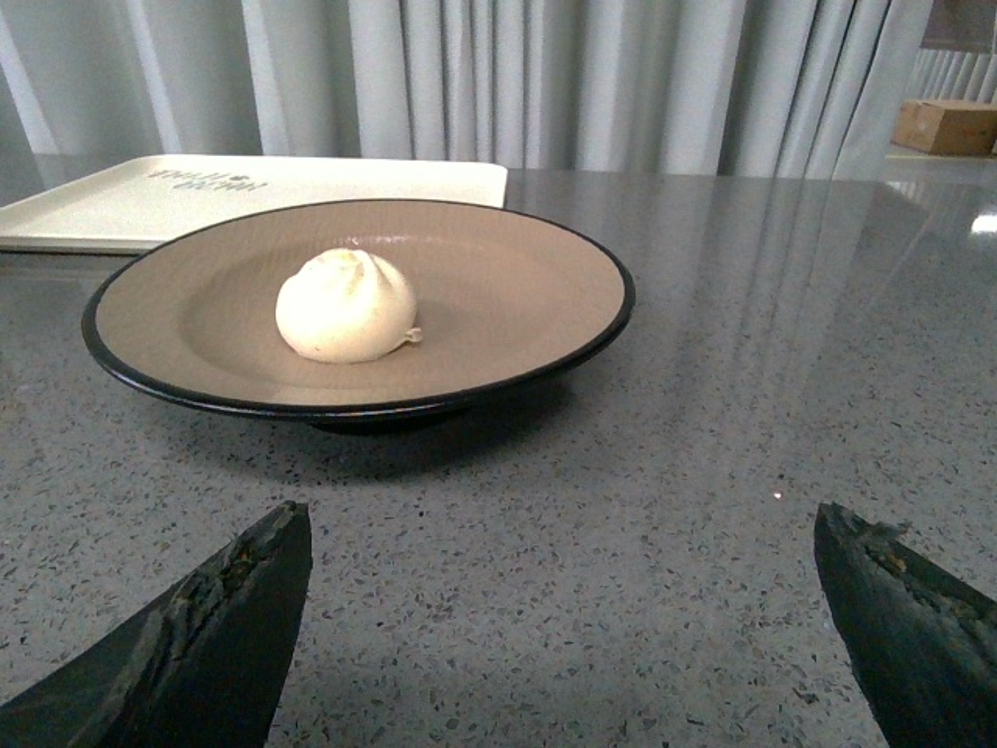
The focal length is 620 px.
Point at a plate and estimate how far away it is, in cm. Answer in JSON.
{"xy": [514, 287], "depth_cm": 30.8}
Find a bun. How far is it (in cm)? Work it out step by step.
Location: (346, 307)
Endpoints: (276, 313), (414, 298)
Apparent size = √((414 − 276)² + (313 − 298)²) = 139 px
Real size ≈ 5.5 cm
Distance = focal length × real size ÷ apparent size = 620 × 5.5 ÷ 139 = 24.5 cm
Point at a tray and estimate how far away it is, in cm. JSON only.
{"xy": [95, 209], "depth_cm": 52.1}
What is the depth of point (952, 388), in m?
0.29
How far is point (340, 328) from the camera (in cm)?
23.5
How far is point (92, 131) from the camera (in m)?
0.72
